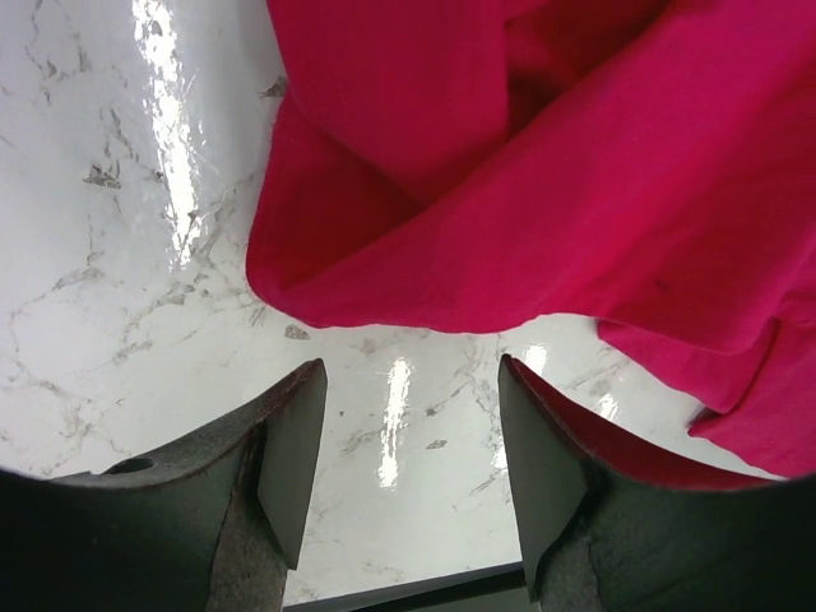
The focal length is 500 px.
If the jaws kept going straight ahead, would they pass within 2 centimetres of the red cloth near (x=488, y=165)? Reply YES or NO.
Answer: NO
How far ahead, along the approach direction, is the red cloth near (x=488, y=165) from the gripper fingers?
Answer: Around 47 millimetres
